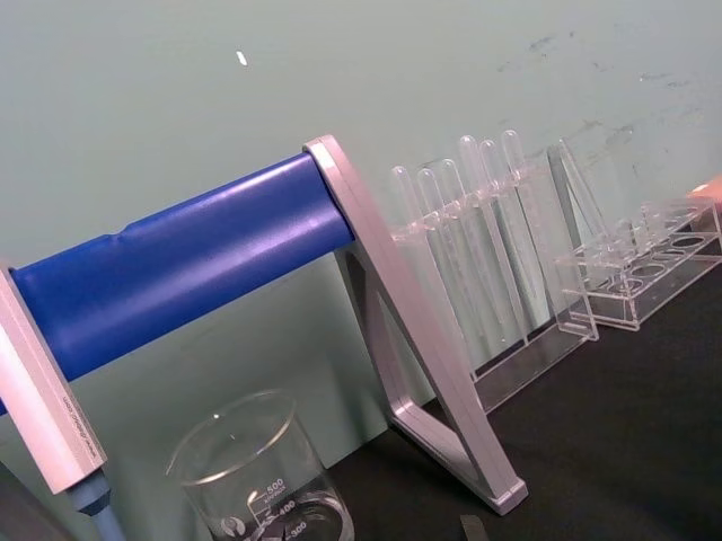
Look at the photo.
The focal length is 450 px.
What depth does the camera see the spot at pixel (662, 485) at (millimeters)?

About 332 millimeters.

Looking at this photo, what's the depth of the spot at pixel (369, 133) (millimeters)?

Close to 516 millimeters.

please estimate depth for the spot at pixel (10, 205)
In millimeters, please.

Its depth is about 396 millimeters.

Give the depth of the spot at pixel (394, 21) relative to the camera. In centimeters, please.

It's about 51.5 centimeters away.

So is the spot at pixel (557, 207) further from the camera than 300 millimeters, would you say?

Yep.

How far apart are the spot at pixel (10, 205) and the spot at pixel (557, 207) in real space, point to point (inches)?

approx 23.6 inches

